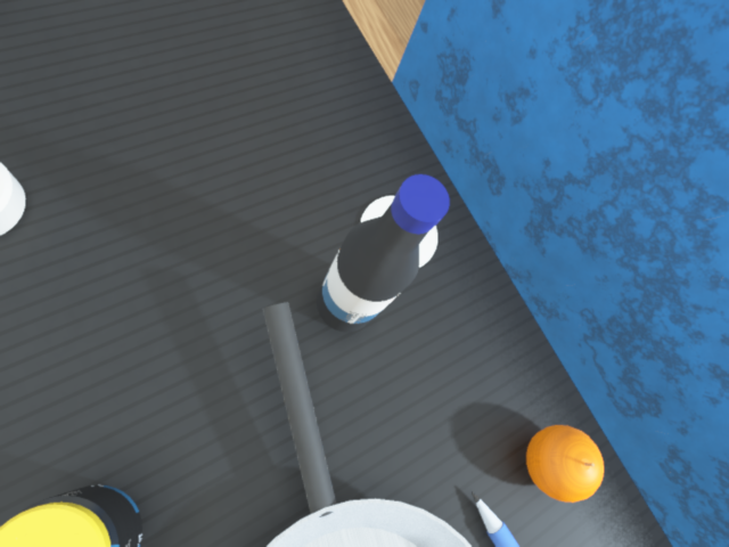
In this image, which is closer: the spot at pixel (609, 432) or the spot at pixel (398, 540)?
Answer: the spot at pixel (398, 540)
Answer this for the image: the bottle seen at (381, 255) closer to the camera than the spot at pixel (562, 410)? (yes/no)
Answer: yes
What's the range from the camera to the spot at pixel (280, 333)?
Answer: around 38.8 centimetres
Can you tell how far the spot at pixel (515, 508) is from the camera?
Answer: around 45.8 centimetres
